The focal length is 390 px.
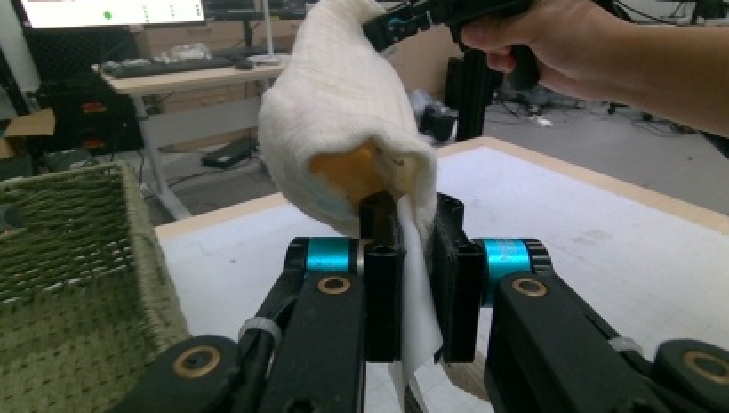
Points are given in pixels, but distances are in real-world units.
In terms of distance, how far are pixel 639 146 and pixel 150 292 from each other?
3.123m

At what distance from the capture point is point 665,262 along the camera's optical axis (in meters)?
0.417

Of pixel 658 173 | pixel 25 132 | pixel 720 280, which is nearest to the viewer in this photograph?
pixel 720 280

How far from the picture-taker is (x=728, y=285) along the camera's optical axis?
1.259 feet

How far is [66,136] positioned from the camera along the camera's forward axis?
7.891ft

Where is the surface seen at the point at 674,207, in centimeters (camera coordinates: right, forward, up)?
(45.0, 54.9, -0.1)

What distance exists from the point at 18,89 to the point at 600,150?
373.5 cm

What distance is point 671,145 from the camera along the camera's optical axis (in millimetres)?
2587

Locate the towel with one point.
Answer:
(349, 118)

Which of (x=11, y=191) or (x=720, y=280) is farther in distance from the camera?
(x=720, y=280)

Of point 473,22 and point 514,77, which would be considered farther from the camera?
point 514,77

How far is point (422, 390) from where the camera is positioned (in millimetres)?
287

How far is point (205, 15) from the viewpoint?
5.241ft

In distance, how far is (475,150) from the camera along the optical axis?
71.9 cm

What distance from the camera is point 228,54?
1.753 meters

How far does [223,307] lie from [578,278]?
35.9 centimetres

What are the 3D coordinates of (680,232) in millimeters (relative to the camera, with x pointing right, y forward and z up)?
(391, 468, -32)

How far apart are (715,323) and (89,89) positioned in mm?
2923
